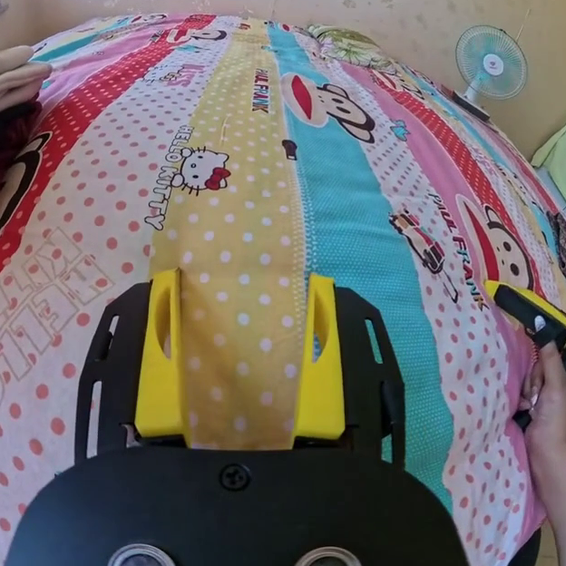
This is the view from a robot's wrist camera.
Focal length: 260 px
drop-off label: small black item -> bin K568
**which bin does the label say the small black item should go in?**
it should go in bin K568.

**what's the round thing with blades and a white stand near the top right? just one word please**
fan

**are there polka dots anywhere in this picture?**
yes, there are polka dots on the fabric.

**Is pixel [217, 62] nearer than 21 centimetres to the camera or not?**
Nope.

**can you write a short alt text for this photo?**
a black and yellow gripper reaches over a colorful striped bedspread printed with cartoon characters.

